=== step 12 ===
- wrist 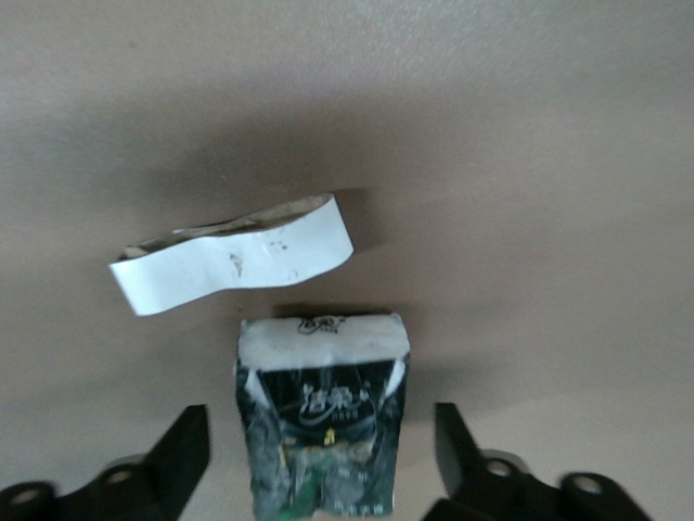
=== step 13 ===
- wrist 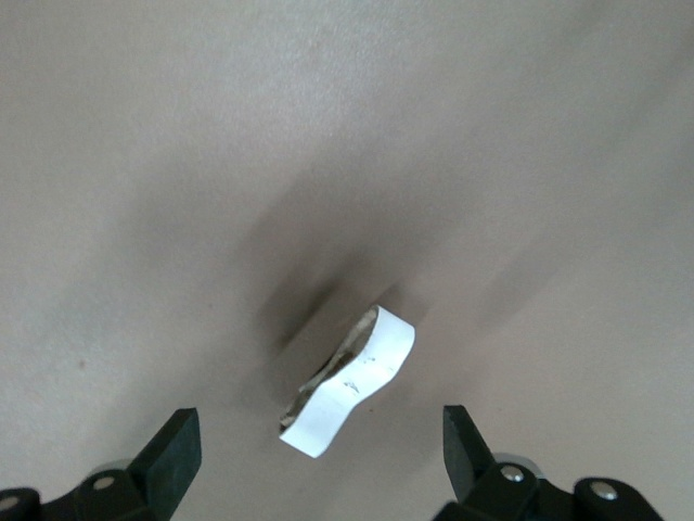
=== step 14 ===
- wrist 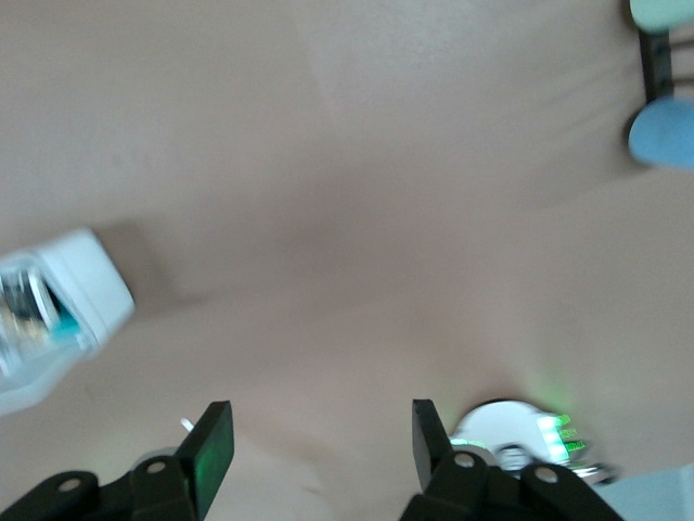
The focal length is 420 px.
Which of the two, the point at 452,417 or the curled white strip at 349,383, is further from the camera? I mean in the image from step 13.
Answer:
The curled white strip at 349,383
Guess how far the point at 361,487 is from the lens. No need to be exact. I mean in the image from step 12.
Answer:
Approx. 137 mm
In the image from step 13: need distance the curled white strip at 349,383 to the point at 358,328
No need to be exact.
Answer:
Approx. 25 mm
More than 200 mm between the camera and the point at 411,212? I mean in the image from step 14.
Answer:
Yes
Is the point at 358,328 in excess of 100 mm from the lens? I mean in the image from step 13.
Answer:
Yes
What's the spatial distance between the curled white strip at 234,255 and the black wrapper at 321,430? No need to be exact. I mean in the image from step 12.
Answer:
Approx. 59 mm
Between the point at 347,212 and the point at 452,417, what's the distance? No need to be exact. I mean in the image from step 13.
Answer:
Approx. 86 mm
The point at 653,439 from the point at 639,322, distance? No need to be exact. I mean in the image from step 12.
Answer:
Approx. 61 mm
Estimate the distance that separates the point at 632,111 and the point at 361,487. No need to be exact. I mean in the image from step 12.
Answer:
Approx. 143 mm
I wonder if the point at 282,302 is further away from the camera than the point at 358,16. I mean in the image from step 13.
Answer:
Yes
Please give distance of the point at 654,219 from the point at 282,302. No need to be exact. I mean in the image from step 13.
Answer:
Approx. 168 mm
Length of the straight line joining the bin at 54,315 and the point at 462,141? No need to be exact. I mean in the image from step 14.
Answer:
Approx. 576 mm
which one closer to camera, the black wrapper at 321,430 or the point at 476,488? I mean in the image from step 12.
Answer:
The point at 476,488
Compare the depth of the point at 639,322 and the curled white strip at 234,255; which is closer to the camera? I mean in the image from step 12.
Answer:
The curled white strip at 234,255
